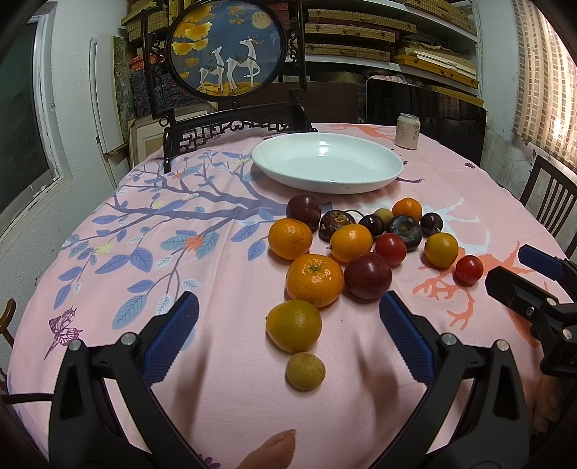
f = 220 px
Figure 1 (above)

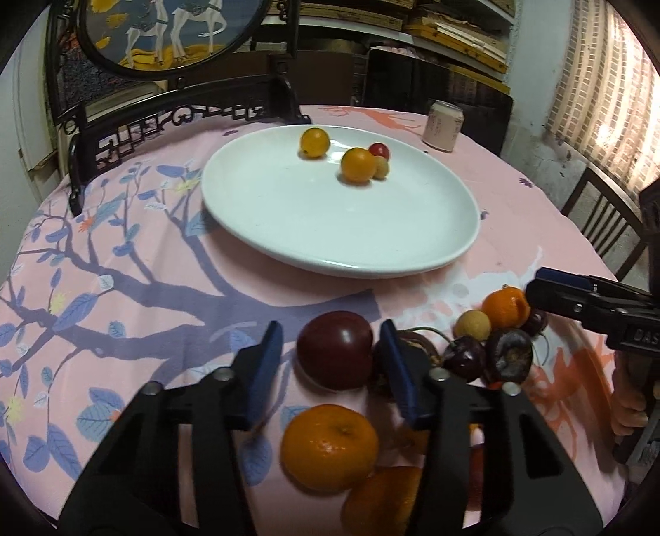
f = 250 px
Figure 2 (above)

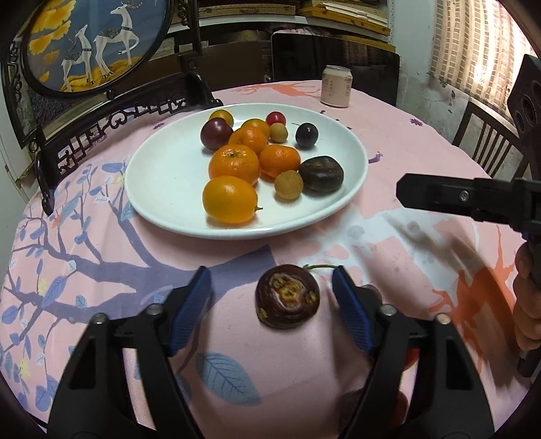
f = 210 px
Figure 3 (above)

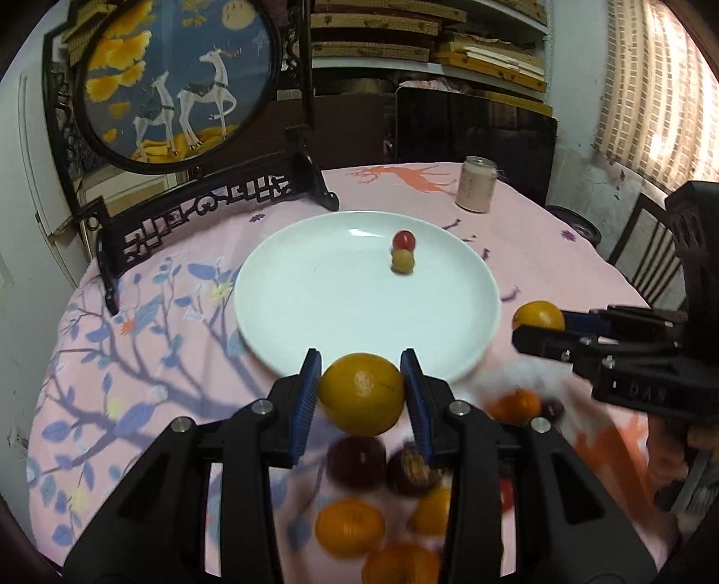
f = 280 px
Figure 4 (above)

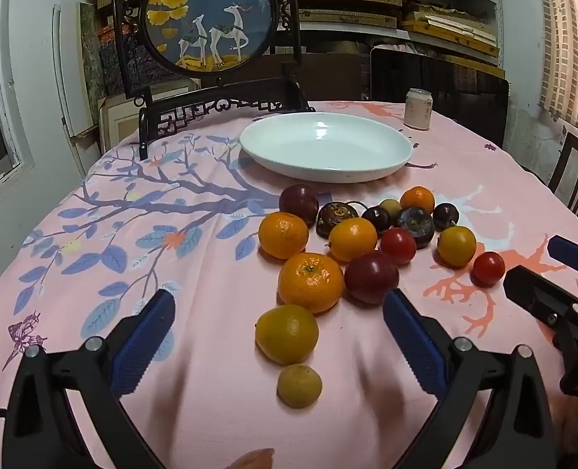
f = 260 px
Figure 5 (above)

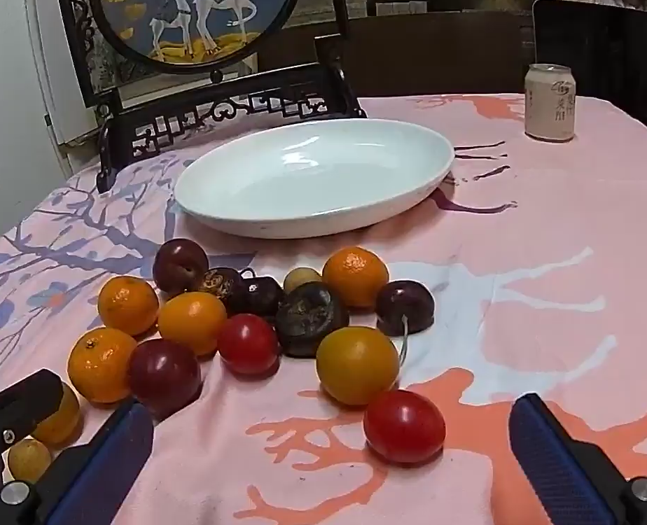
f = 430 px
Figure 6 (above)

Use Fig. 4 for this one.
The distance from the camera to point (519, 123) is 101.8 centimeters.
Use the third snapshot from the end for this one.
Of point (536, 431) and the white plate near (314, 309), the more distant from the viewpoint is the white plate near (314, 309).
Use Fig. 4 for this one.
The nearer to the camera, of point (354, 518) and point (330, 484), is point (354, 518).
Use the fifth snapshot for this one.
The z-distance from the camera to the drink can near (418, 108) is 46.4 centimeters.
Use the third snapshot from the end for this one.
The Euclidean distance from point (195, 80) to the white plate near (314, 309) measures 34.6 centimeters.
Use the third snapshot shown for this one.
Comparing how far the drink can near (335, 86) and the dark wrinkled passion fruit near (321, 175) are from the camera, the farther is the drink can.
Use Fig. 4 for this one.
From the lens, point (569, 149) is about 108.7 centimeters away.
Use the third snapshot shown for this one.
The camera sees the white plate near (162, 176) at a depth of 20.4 centimeters.
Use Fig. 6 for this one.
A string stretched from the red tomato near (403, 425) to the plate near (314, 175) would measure 31.6 centimeters.
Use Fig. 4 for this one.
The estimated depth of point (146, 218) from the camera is 30.0 centimeters.
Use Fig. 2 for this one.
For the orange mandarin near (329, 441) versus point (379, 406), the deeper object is point (379, 406).
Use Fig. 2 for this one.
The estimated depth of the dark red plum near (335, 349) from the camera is 10.4 centimeters.
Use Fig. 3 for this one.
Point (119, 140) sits 31.1 centimeters from the camera.
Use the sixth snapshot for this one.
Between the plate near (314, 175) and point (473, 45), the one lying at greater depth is point (473, 45).
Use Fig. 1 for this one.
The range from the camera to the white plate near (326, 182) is 25.8 centimeters.
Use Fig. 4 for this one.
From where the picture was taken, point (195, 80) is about 24.3 centimeters away.
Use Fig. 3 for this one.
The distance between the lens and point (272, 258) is 14.9 centimeters.
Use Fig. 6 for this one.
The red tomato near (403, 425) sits 15.4 centimeters from the camera.
